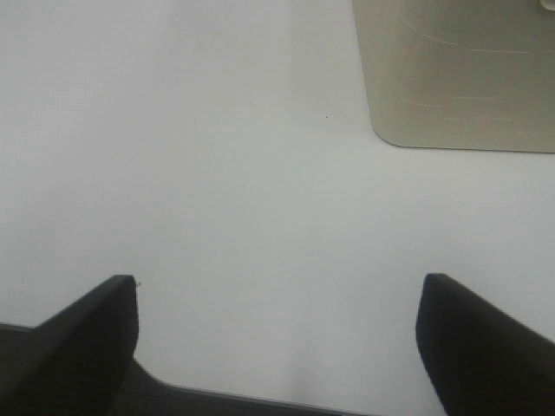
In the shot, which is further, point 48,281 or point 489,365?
point 48,281

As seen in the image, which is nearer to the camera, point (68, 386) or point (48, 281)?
point (68, 386)

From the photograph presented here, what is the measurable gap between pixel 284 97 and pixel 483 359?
0.356 meters

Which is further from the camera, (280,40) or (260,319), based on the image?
(280,40)

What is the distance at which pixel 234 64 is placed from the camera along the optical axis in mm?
441

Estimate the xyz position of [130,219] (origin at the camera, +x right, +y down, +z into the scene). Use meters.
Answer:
(-0.119, 0.021, 0.351)

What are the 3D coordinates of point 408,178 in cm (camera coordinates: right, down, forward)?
(11.3, -1.2, 37.6)

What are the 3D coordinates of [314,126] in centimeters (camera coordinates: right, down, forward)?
(3.4, -6.2, 40.3)

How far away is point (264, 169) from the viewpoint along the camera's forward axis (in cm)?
37.9

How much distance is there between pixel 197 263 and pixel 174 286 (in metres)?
0.024

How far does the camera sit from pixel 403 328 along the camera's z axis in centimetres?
31.1

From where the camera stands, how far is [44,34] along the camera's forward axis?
0.460 metres

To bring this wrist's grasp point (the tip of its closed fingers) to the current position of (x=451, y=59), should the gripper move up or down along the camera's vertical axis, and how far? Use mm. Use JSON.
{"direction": "up", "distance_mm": 123}

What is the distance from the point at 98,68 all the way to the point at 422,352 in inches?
16.57

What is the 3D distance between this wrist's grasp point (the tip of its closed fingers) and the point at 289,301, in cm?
20.5

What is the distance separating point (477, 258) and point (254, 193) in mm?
184

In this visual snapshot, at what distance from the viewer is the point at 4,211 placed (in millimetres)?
354

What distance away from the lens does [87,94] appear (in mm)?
419

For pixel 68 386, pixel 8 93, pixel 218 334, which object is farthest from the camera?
pixel 8 93

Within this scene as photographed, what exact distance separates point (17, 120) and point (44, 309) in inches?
7.46

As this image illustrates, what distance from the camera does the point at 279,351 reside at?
0.302 meters

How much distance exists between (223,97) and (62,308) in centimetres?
22.9

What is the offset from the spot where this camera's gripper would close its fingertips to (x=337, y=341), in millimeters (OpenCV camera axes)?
(42, 73, 185)

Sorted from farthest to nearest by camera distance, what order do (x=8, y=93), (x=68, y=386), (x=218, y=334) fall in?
(x=8, y=93) → (x=218, y=334) → (x=68, y=386)

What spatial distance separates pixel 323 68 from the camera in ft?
1.443

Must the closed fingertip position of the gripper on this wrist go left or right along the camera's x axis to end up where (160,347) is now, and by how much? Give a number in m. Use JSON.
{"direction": "left", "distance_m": 0.081}

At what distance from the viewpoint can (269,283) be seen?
0.326 meters
